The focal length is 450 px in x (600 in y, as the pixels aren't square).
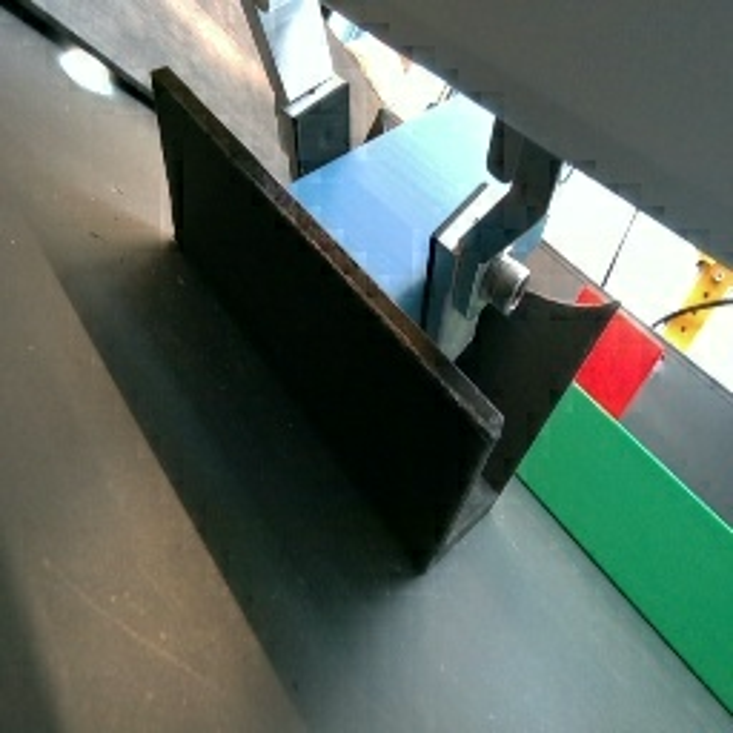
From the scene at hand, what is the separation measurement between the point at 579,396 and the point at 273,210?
0.647 feet

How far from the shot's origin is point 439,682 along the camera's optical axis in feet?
0.28

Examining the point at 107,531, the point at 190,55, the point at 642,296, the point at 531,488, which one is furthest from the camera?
the point at 642,296

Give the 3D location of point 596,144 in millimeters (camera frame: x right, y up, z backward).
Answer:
(34, 23, -62)

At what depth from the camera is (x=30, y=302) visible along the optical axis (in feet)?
0.28

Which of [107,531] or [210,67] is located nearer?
[107,531]

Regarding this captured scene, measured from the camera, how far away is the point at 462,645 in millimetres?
99

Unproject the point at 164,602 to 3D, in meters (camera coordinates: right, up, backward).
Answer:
(-0.026, -0.024, -0.060)

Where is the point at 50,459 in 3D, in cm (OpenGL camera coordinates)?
(-4.4, -1.0, -6.4)

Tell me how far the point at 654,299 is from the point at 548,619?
136.7 centimetres

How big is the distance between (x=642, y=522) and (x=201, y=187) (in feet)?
0.75

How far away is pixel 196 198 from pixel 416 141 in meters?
0.07

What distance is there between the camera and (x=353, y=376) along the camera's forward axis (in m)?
0.10

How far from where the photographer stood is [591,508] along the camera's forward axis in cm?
23.2

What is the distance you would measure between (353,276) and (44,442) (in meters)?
0.06

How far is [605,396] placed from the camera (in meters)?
0.33

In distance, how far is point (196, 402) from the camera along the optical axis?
0.10m

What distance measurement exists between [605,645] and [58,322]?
181mm

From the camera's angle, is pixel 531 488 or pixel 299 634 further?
pixel 531 488

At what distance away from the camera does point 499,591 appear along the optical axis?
0.13 meters

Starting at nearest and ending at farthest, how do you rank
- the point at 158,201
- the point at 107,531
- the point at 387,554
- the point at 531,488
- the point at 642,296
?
the point at 107,531, the point at 387,554, the point at 158,201, the point at 531,488, the point at 642,296

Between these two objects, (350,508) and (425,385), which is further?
(350,508)

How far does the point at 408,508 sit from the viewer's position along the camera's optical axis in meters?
0.10
